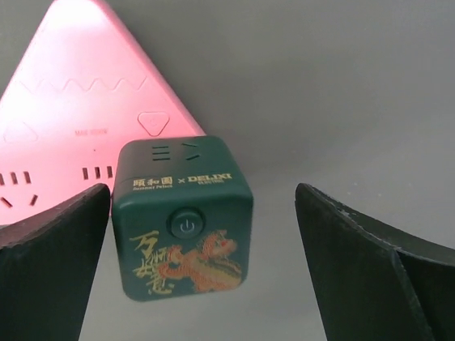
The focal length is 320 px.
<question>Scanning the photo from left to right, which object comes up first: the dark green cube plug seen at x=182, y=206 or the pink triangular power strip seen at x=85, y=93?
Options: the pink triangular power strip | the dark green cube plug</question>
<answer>the pink triangular power strip</answer>
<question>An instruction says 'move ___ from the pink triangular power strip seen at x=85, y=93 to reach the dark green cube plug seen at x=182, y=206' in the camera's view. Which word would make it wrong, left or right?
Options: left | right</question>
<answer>left</answer>
